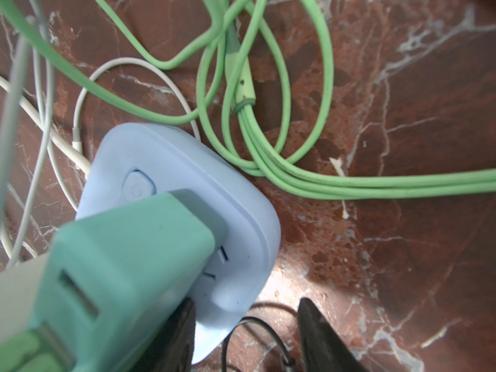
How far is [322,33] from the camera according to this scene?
0.087 meters

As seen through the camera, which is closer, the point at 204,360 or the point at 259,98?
the point at 259,98

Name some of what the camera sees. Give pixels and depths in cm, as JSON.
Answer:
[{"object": "socket", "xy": [180, 167], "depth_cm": 8.5}, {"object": "teal plug", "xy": [128, 257], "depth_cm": 5.0}]

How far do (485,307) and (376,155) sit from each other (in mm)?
70

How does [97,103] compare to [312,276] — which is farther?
[97,103]

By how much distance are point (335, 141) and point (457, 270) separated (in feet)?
0.224

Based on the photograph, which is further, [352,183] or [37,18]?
[37,18]

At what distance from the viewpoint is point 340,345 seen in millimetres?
65

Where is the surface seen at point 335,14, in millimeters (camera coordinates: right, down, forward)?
(36, -66, 87)

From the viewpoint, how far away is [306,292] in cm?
10.9

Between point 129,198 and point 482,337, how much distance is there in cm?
15.9

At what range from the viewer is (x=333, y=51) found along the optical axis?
0.292ft

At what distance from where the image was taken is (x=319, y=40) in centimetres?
9.0

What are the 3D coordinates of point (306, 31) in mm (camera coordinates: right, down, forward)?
(25, -62, 91)

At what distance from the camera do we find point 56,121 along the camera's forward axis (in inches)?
6.20

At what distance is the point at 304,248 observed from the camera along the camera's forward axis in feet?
0.349

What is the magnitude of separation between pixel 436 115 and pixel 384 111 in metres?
0.017

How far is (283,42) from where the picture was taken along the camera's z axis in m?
0.095
